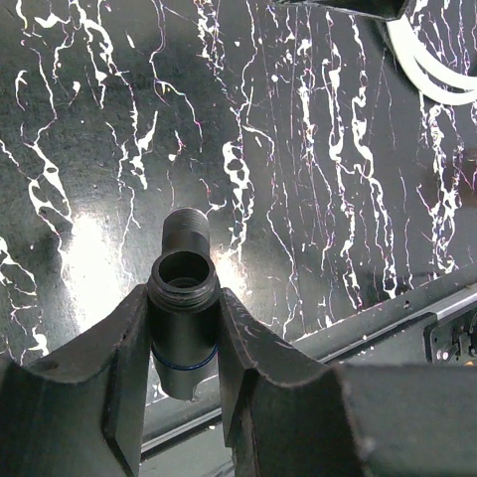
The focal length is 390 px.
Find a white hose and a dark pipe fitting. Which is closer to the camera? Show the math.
White hose: pixel (417, 62), depth ≈ 44.6 cm
Dark pipe fitting: pixel (181, 330), depth ≈ 12.7 cm
Comparison: 12.7 < 44.6
Closer: dark pipe fitting
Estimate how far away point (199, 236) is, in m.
0.156
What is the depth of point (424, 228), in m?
0.478
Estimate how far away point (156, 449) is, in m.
0.326
